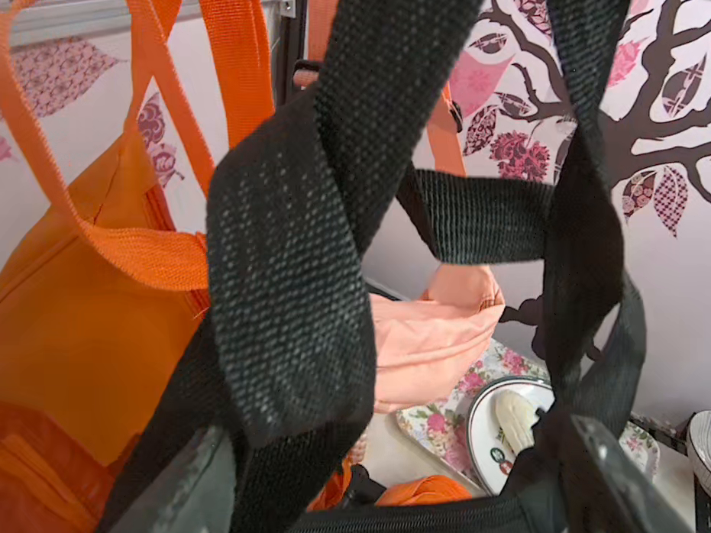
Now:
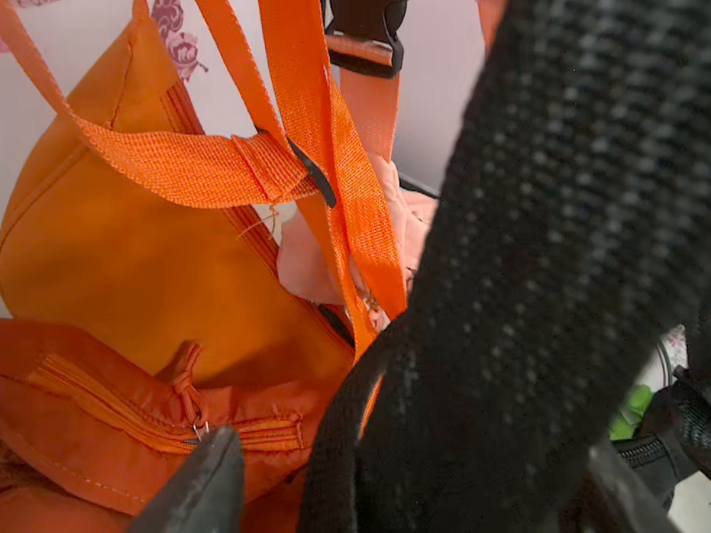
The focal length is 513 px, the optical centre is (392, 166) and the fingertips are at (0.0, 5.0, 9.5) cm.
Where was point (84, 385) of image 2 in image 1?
[37, 469]
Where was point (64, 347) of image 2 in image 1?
[24, 428]
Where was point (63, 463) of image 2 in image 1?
out of view
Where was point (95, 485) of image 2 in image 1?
out of view
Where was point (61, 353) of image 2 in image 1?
[21, 434]
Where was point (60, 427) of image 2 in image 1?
[8, 512]
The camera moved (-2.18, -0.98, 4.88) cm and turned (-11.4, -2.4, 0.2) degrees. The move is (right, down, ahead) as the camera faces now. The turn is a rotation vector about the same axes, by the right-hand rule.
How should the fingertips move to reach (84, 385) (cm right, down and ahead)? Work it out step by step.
In image 1: (37, 469)
Lens distortion: small, but non-square pixels can throw off triangulation
Depth ~ 26.6 cm
Right of the camera ~ -16.0 cm
Down from the camera ~ 10.7 cm
From the fingertips = (right, down, depth) - fingertips = (-16.0, 10.7, 26.6) - (0.0, 5.0, 9.5) = (-16.0, 5.7, 17.1) cm
Between the fingers? no
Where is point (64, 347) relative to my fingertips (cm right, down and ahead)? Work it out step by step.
In image 1: (24, 428)
Lens distortion: small, but non-square pixels can throw off triangulation
Depth ~ 25.4 cm
Right of the camera ~ -16.3 cm
Down from the camera ~ 8.4 cm
From the fingertips = (right, down, depth) - fingertips = (-16.3, 8.4, 25.4) - (0.0, 5.0, 9.5) = (-16.3, 3.4, 15.9) cm
Between the fingers? no
